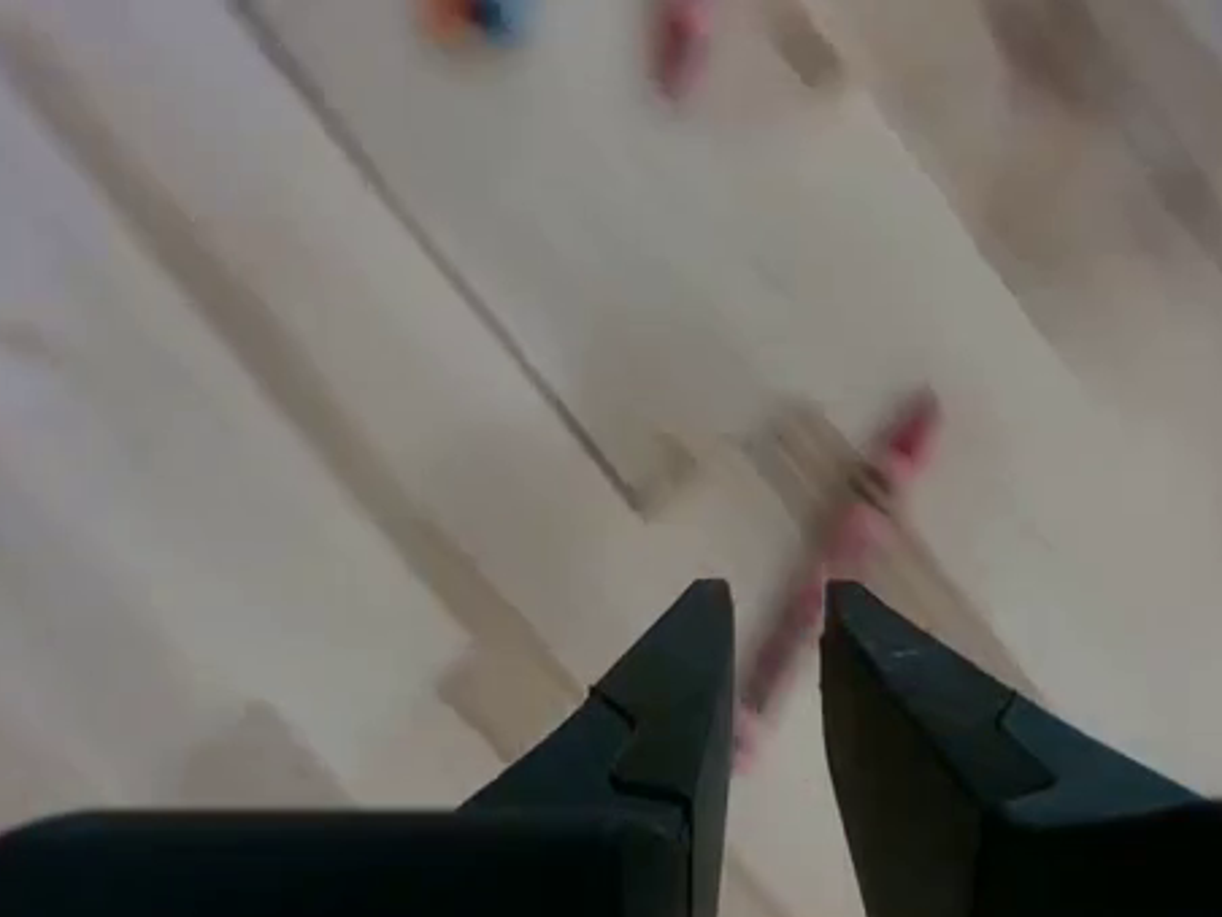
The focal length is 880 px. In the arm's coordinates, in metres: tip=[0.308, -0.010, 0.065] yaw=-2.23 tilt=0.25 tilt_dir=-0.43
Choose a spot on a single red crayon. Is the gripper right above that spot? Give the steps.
Single red crayon: at (836, 531)
Spot straight below the gripper: (777, 530)
Error right in the image ≈ 0.013 m
Error up in the image ≈ 0.000 m
Image right, in the arm's axes = (cos(yaw), sin(yaw)) = (cos(-2.23), sin(-2.23)) = (-0.612, -0.790)
Image up, in the arm's axes = (-sin(yaw), cos(yaw)) = (0.790, -0.612)
Move = error right · image right + error up · image up = 0.013 · (-0.612, -0.790) + 0.000 · (0.790, -0.612) = (-0.008, -0.010) m
Goal = tip + move = (0.308, -0.010) + (-0.008, -0.010) = (0.300, -0.020) m
Distance to move = √((-0.008)² + (-0.010)²) = 0.013 m
Lined up (within 0.02 m)? 0.013 < 0.02, so yes
